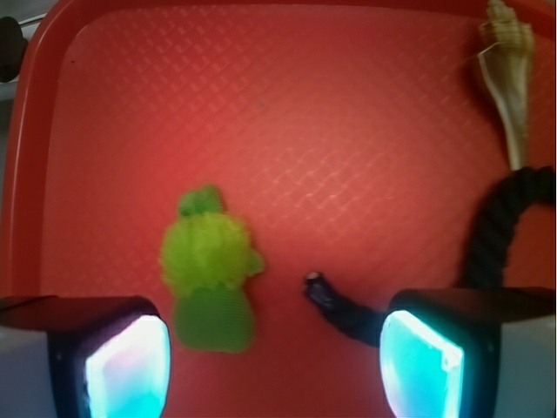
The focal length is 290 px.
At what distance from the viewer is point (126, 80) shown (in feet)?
0.528

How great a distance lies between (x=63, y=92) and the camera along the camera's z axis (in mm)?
165

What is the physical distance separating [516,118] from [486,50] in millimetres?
37

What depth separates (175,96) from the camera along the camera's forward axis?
158 mm

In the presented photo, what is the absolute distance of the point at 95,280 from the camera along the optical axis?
6.32 inches

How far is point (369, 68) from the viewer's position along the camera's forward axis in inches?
5.75

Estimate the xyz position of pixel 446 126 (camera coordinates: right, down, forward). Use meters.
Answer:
(0.093, -0.044, 0.141)

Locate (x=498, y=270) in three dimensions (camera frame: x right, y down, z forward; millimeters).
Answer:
(110, 27, 127)

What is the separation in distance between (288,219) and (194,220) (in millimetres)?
49

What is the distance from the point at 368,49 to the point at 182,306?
158 millimetres

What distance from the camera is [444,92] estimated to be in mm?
142

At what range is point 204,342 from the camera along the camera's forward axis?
12.3 centimetres

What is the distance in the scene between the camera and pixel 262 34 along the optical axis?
6.01 inches

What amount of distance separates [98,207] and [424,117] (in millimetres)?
184

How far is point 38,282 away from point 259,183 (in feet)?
0.480

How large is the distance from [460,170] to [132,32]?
198 millimetres

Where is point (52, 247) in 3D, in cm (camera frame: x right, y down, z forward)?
(-12.7, 2.1, 16.4)

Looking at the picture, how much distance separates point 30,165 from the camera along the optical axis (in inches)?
6.22
